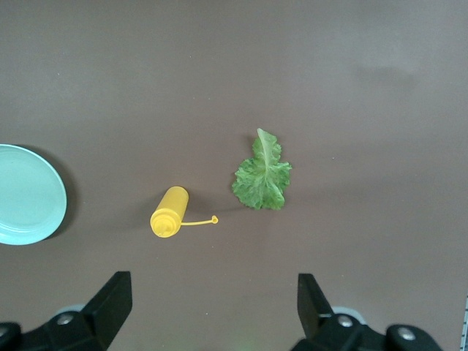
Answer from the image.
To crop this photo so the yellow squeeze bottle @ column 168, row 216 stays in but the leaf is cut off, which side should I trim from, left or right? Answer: right
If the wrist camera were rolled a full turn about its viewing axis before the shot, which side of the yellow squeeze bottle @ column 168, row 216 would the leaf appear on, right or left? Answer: right
